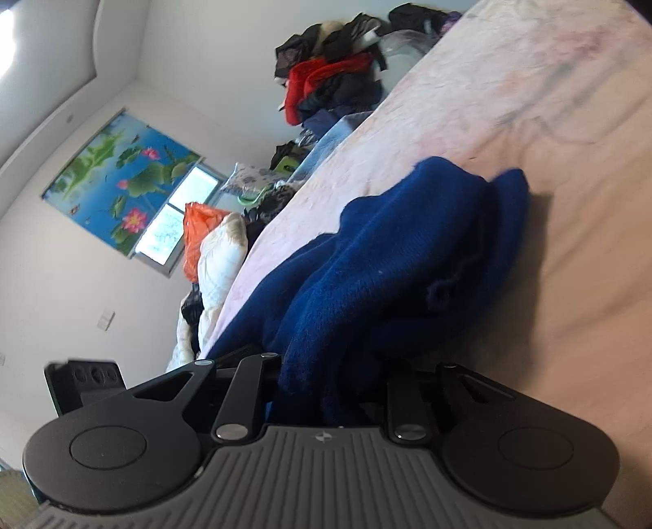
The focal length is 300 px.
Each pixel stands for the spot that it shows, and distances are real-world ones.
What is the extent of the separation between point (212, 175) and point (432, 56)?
2.632 meters

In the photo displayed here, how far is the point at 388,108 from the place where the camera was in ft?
1.581

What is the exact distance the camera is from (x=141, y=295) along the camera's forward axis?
207.6 centimetres

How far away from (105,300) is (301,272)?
7.955 ft

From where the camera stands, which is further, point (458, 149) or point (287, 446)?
point (458, 149)

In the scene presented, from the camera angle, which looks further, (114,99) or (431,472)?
(114,99)

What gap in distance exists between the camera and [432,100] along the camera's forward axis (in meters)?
0.318

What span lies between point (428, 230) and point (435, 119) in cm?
25.8

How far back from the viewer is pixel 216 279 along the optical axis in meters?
1.007

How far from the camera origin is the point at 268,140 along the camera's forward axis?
283.9cm

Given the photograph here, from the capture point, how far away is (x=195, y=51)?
2085 mm

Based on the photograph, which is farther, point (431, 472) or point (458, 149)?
point (458, 149)

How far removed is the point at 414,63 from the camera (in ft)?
4.452

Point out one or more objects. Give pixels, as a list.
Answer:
- window (175, 220)

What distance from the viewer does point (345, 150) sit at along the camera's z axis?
1.965 ft

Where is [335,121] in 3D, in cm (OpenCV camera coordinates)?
(7.1, -85.9, 156.6)

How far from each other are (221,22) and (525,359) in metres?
2.892

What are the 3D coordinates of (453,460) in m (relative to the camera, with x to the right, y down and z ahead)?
(0.025, 0.036, 0.046)
